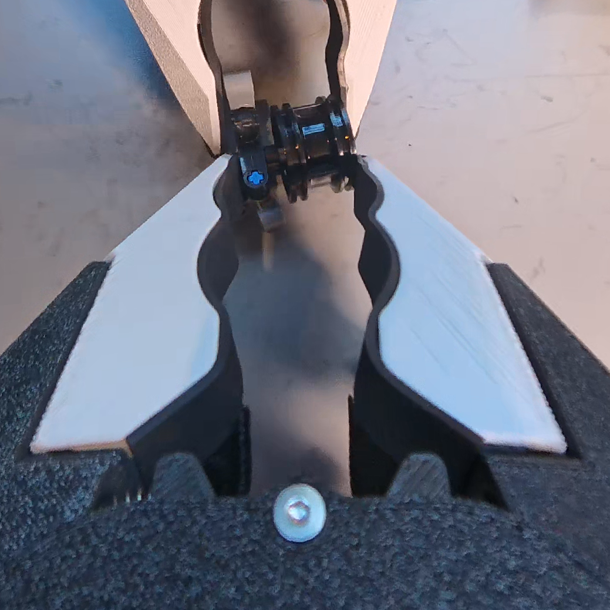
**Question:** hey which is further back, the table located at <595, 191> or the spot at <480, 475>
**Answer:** The table located at <595, 191>.

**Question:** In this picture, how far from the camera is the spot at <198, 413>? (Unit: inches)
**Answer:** 2.9 in.

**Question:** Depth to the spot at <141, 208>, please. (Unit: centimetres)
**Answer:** 14.8 cm.

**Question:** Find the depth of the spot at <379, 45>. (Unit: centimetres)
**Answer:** 12.4 cm.

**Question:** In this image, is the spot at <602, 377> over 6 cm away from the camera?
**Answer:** Yes.

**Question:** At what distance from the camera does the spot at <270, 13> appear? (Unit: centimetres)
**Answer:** 15.8 cm.

